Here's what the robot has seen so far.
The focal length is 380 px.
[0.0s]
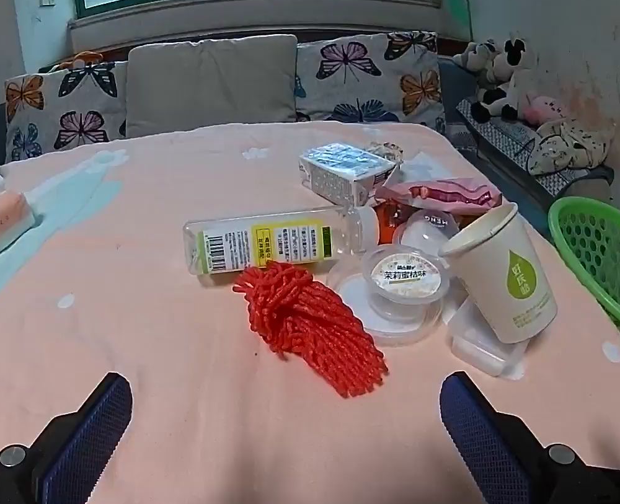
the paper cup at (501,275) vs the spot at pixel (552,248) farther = the spot at pixel (552,248)
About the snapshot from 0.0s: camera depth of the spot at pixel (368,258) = 0.315 m
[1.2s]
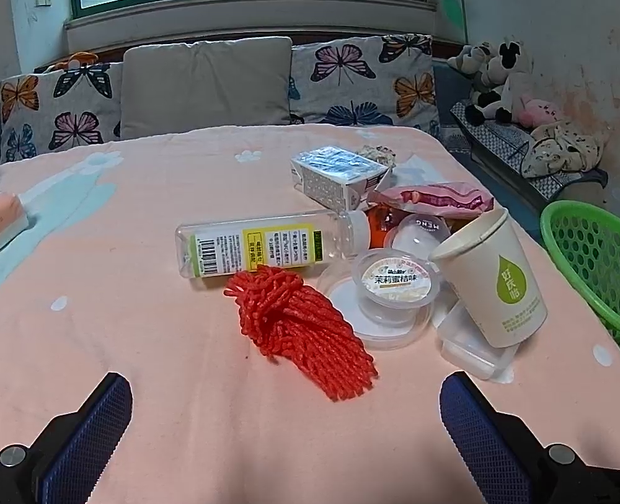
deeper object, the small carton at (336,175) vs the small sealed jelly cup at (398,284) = the small carton
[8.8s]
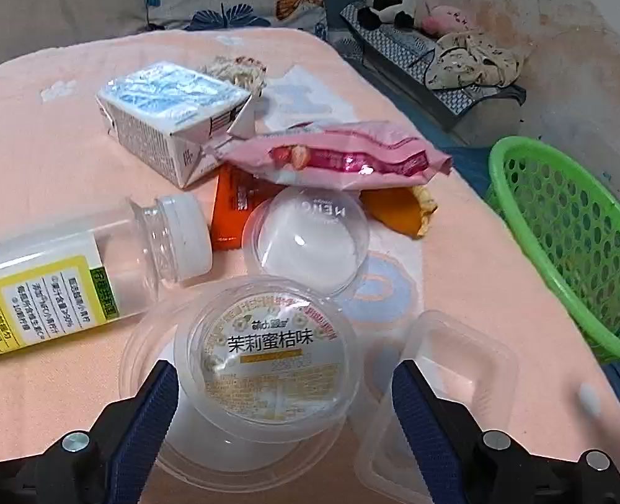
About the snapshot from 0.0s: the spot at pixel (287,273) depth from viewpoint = 0.249 m
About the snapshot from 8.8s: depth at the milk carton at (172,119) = 0.198 m
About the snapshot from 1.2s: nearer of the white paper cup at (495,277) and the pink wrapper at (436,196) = the white paper cup
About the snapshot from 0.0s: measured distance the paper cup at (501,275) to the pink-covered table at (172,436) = 0.230 m
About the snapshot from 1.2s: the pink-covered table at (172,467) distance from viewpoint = 0.188 m
